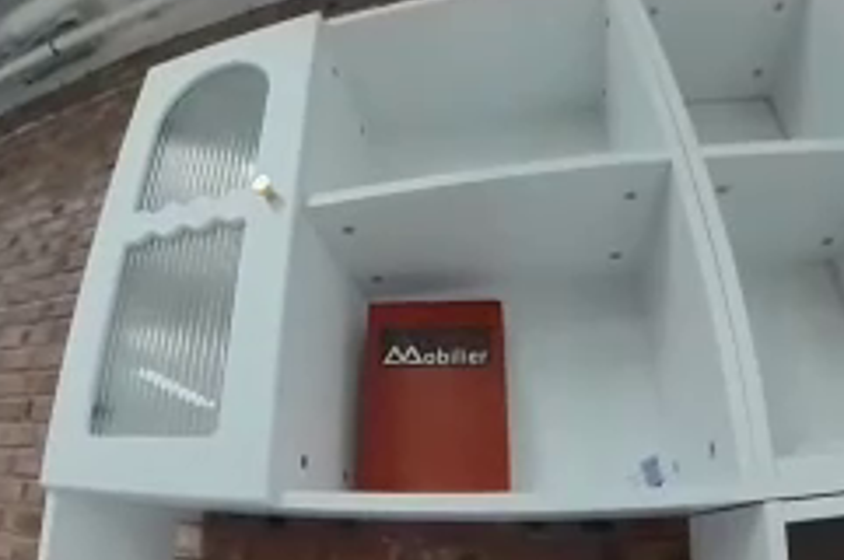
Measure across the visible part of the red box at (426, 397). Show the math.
Physical size ≈ 17.0 cm
Endpoints: (362, 397), (506, 397)
Size in the image = 506 − 362 = 144 px
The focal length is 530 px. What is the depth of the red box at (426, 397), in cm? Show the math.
Depth = focal length × physical size ÷ size in the image = 530 × 17.0 ÷ 144 = 62.6 cm
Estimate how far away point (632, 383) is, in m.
0.62
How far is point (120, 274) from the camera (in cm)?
61.6
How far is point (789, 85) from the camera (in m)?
0.61
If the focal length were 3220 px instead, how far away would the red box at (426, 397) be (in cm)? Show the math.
Depth = focal length × physical size ÷ size in the image = 3220 × 17.0 ÷ 144 = 380.1 cm
